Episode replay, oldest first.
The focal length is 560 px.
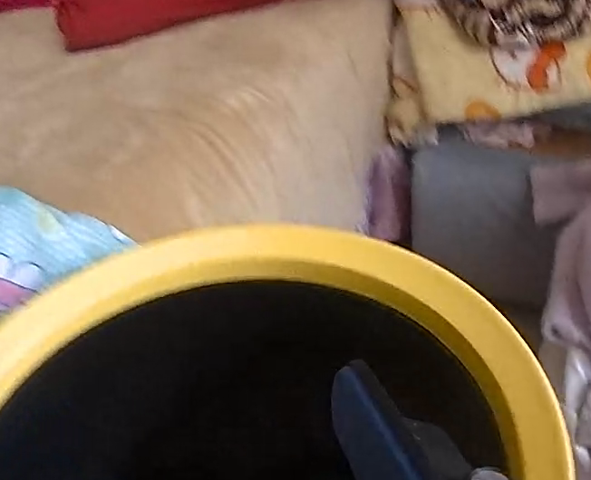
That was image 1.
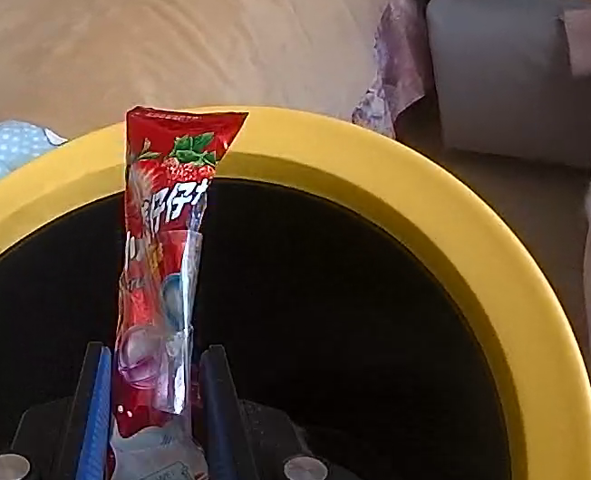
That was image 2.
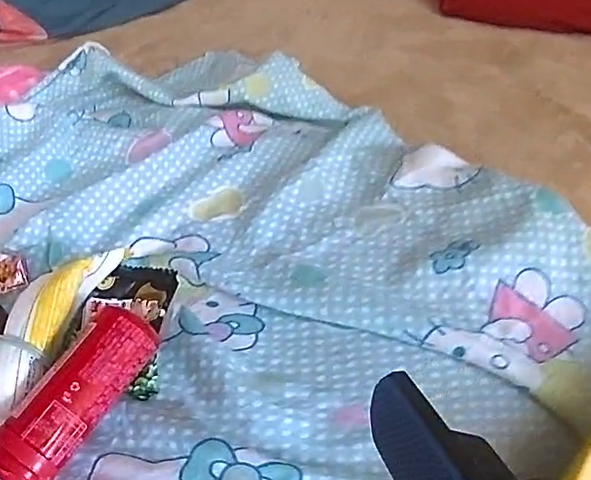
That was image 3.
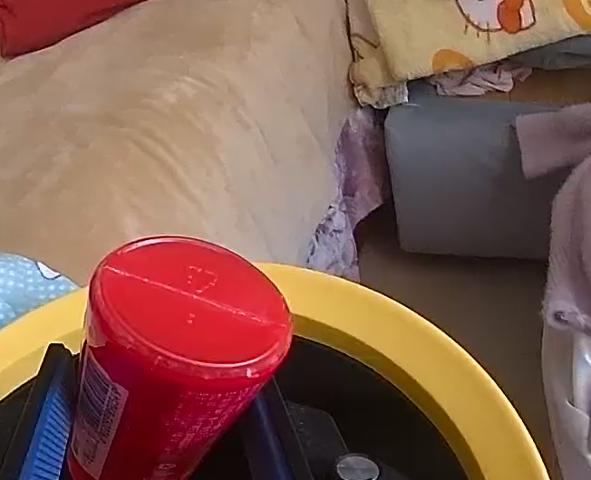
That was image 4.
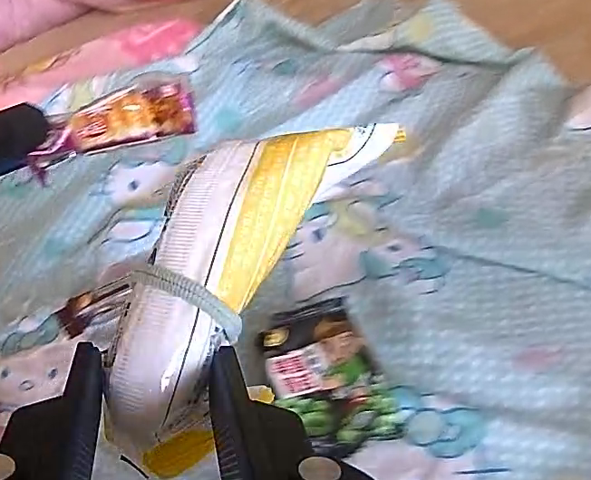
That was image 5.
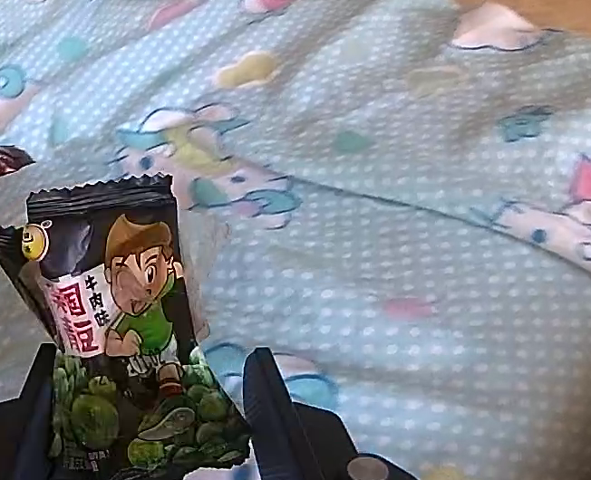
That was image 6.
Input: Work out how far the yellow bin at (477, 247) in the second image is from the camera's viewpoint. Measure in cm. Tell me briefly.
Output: Maybe 14.6 cm.
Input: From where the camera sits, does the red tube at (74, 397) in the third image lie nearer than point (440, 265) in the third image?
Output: yes
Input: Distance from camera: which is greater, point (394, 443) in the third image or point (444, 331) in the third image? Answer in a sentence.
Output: That's point (444, 331) in the third image.
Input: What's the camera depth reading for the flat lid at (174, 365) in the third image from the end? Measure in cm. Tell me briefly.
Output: Around 8.0 cm.
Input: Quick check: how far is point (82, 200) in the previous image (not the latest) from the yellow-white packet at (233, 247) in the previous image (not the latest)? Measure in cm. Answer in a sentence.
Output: That's roughly 29.2 cm.
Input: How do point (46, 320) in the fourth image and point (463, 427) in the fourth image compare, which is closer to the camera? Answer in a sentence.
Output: Point (463, 427) in the fourth image is in front.
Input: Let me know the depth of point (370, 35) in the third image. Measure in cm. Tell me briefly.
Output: Looks like 63.4 cm.
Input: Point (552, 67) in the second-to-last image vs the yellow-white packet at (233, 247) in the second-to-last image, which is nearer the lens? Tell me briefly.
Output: The yellow-white packet at (233, 247) in the second-to-last image.
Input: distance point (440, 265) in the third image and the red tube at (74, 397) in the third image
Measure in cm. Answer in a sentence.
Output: I get 18.7 cm.
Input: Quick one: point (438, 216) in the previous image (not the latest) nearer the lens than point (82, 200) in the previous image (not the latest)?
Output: yes
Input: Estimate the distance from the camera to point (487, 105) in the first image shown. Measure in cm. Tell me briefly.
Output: Roughly 65.7 cm from the viewpoint.
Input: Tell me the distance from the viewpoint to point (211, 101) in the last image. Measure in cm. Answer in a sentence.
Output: It's about 28.6 cm away.
